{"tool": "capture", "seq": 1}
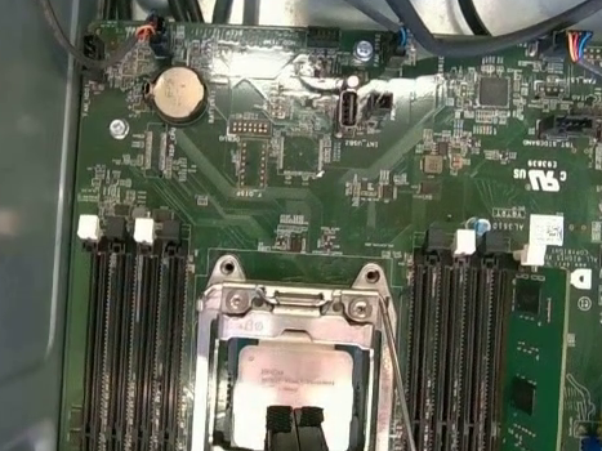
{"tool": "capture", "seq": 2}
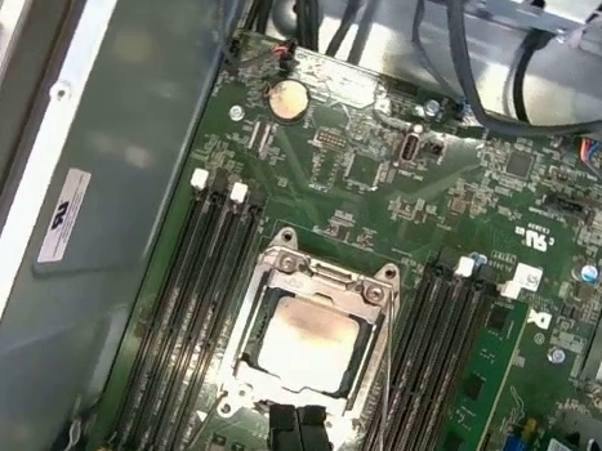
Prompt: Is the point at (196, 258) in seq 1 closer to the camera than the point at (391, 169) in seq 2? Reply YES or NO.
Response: YES

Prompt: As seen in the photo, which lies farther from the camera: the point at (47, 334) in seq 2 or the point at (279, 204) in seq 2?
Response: The point at (279, 204) in seq 2

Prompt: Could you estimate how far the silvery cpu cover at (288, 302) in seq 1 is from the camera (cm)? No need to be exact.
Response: 19 cm

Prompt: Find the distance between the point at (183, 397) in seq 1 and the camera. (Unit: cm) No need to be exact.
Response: 19 cm

